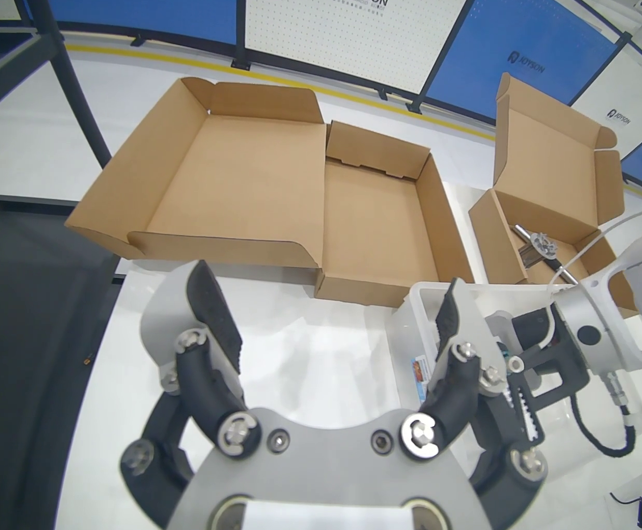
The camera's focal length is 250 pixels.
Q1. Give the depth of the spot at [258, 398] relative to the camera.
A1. 26.1 cm

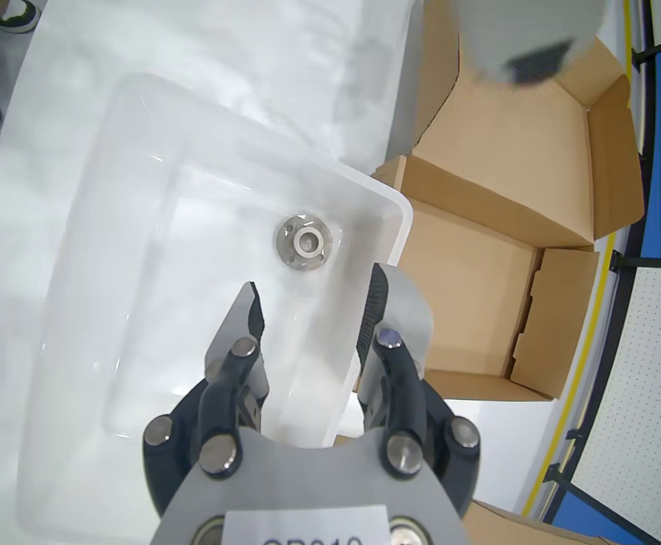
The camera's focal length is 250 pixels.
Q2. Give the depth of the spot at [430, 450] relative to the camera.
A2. 6.4 cm

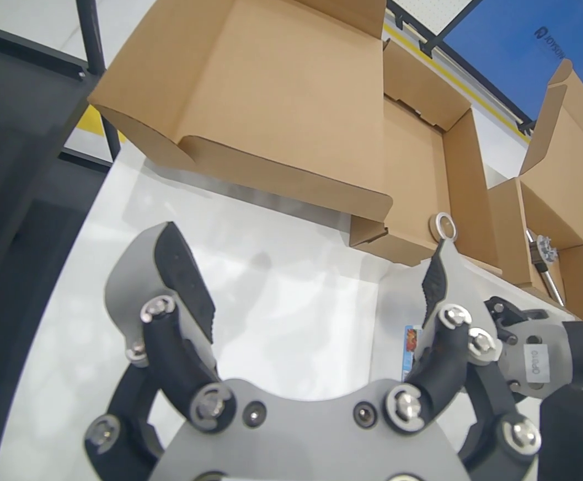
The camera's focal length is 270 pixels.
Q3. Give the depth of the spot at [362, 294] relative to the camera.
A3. 31.0 cm

